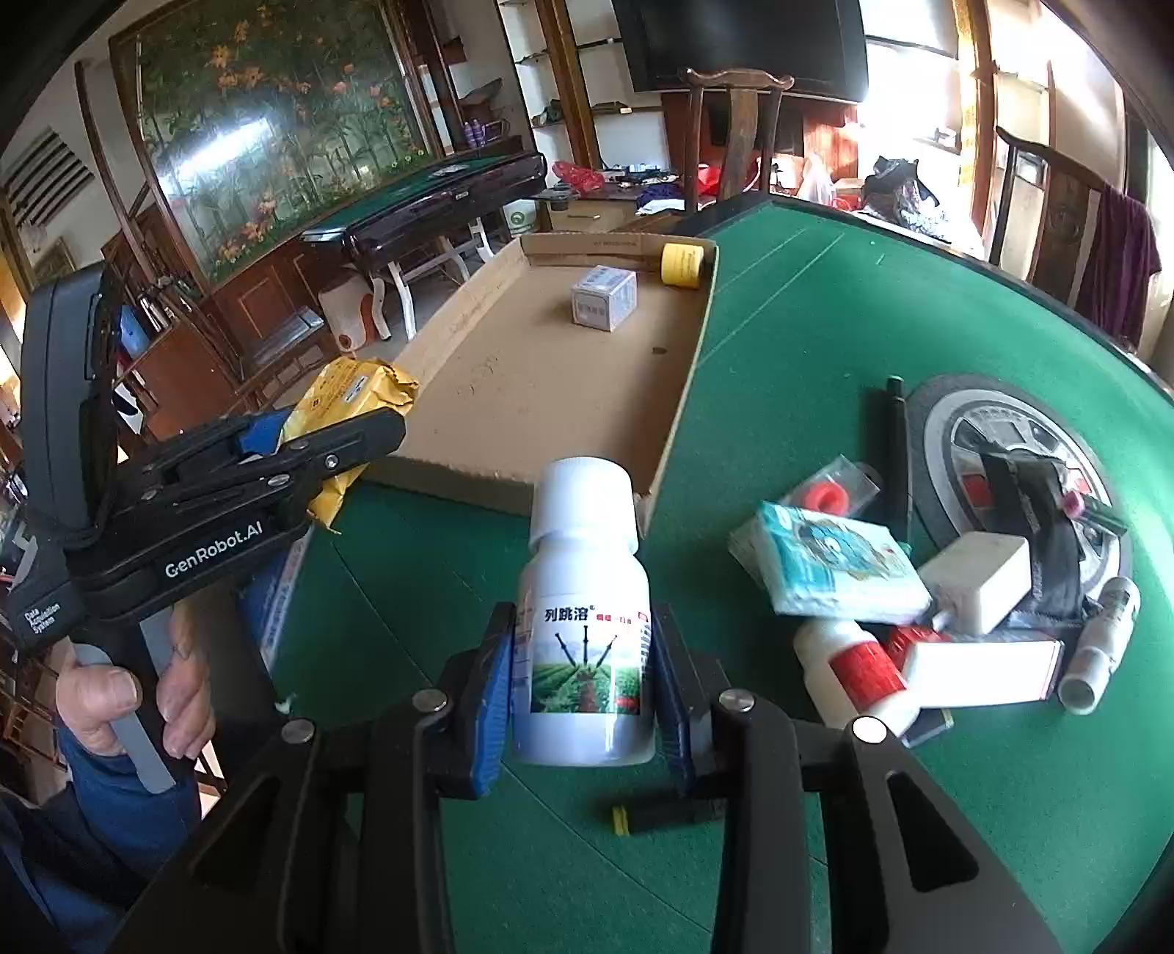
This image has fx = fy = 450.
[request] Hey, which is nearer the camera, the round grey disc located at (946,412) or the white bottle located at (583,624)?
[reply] The white bottle
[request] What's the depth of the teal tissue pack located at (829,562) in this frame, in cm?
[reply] About 15.4 cm
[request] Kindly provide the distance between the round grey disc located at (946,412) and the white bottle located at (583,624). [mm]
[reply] About 312 mm
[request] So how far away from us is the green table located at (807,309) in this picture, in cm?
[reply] About 34.4 cm
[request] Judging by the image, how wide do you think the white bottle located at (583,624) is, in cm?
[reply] About 3.2 cm
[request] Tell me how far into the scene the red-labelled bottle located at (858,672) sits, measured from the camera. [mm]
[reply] About 129 mm
